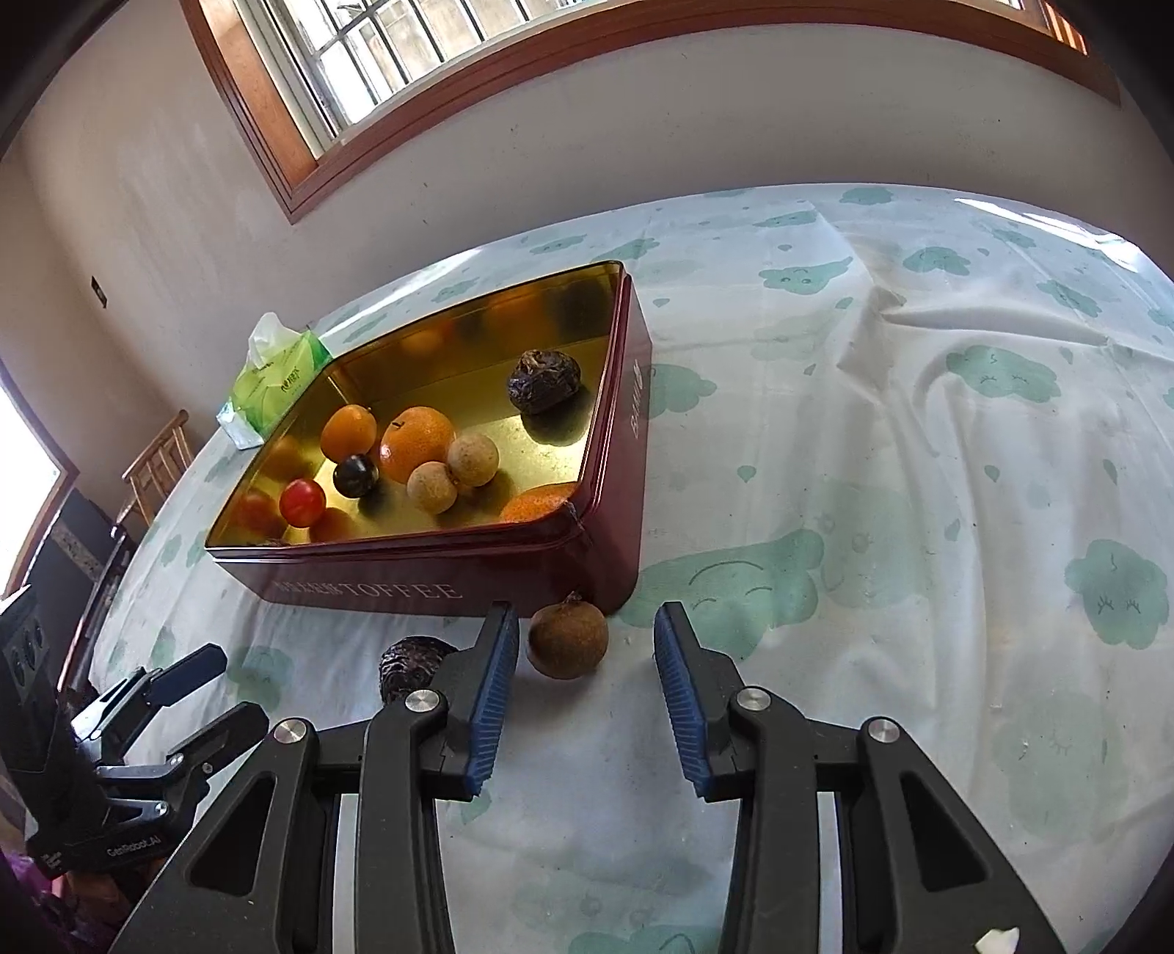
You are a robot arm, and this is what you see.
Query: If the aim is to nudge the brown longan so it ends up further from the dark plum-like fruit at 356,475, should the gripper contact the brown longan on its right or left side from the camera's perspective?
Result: Left.
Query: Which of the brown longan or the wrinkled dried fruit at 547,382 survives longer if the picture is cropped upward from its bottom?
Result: The wrinkled dried fruit.
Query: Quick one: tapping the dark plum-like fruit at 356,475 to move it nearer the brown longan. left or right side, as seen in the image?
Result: Left.
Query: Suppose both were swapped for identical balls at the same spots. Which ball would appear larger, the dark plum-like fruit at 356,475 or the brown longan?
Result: The brown longan.
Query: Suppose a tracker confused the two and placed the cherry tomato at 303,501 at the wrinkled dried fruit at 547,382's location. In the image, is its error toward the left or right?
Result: Right.
